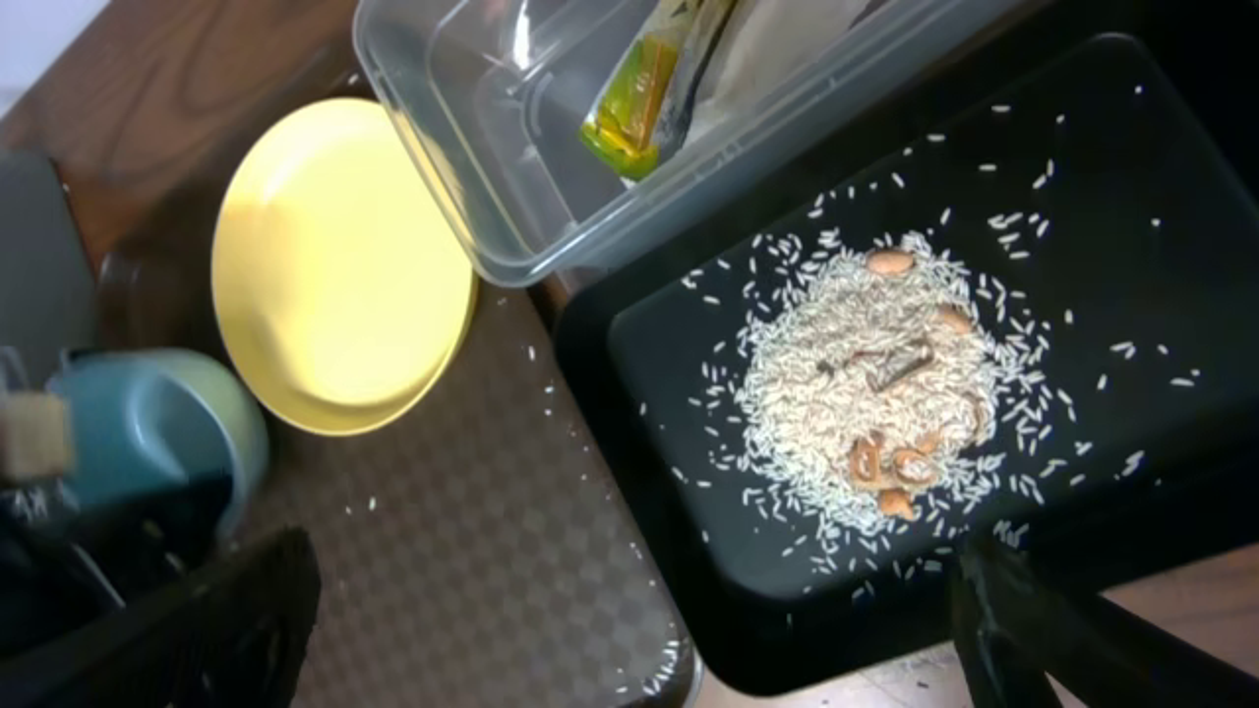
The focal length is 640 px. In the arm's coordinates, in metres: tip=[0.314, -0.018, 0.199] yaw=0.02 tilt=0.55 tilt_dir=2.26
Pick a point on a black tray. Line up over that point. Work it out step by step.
Black tray: pixel (1155, 284)
Going straight down, the gripper lands at: (785, 428)
Error right in the image ≈ 0.134 m
Error up in the image ≈ 0.061 m
Image right, in the arm's axes = (cos(yaw), sin(yaw)) = (cos(0.02), sin(0.02)) = (1.000, 0.020)
Image up, in the arm's axes = (-sin(yaw), cos(yaw)) = (-0.020, 1.000)
Move = error right · image right + error up · image up = 0.134 · (1.000, 0.020) + 0.061 · (-0.020, 1.000) = (0.133, 0.064) m
Target = tip + move = (0.314, -0.018) + (0.133, 0.064) = (0.447, 0.046) m
Length of the move = √(0.133² + 0.064²) = 0.148 m
Lined up before moving (within 0.02 m)? 0.148 ≥ 0.02, so no
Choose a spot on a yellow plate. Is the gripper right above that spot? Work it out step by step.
Yellow plate: pixel (343, 278)
Going straight down, the gripper lands at: (785, 428)
Error right in the image ≈ -0.253 m
Error up in the image ≈ 0.074 m
Image right, in the arm's axes = (cos(yaw), sin(yaw)) = (cos(0.02), sin(0.02)) = (1.000, 0.020)
Image up, in the arm's axes = (-sin(yaw), cos(yaw)) = (-0.020, 1.000)
Move = error right · image right + error up · image up = -0.253 · (1.000, 0.020) + 0.074 · (-0.020, 1.000) = (-0.254, 0.069) m
Target = tip + move = (0.314, -0.018) + (-0.254, 0.069) = (0.060, 0.051) m
Length of the move = √((-0.254)² + 0.069²) = 0.263 m
Lined up (within 0.02 m)? 0.263 ≥ 0.02, so no
